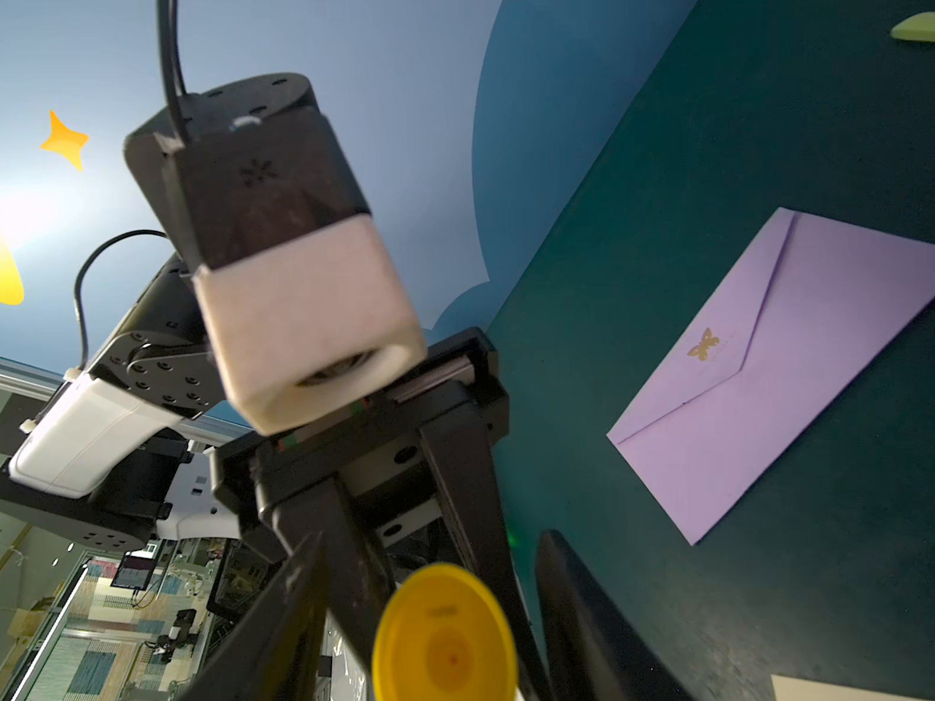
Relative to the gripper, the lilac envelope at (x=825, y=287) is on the right.
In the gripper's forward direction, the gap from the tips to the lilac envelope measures 18.8 cm.
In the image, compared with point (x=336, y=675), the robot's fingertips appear higher.
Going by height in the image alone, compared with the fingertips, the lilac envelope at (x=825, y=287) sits higher.
